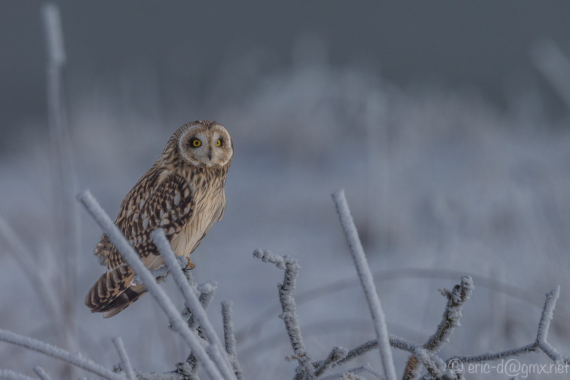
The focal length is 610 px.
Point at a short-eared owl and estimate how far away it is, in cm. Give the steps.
Location: (167, 208)
Edge pixels: (95, 312), (223, 128)
Size in pixels = sqrt((223 - 95)**2 + (312 - 128)**2) = 224 px
Real size ~ 32.0 cm
Depth = focal length * real size / size in pixels = 610 * 32.0 / 224 = 87.1 cm
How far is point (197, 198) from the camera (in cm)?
88.4
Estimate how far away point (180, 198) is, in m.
0.884
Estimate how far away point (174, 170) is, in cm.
85.8
